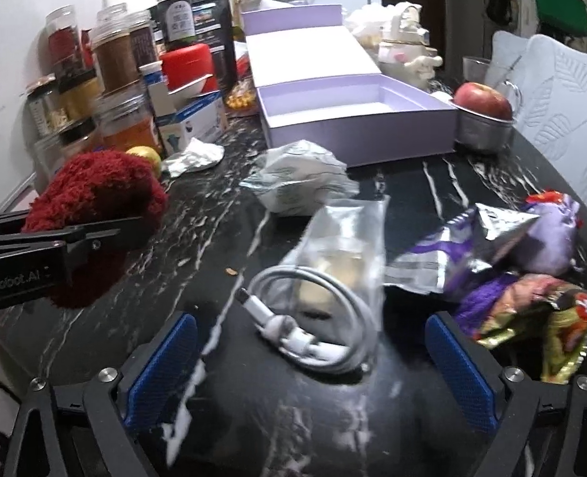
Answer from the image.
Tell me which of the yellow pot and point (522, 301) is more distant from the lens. The camera can't see the yellow pot from here.
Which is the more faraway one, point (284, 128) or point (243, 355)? point (284, 128)
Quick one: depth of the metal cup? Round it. 27 cm
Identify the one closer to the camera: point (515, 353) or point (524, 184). point (515, 353)
